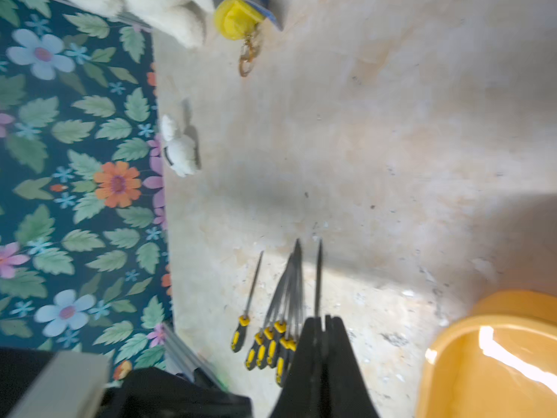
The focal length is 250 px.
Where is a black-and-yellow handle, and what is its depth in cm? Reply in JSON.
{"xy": [238, 337], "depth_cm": 40.0}
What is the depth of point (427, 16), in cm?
19.2
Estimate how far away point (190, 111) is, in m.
0.48
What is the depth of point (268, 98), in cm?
32.2
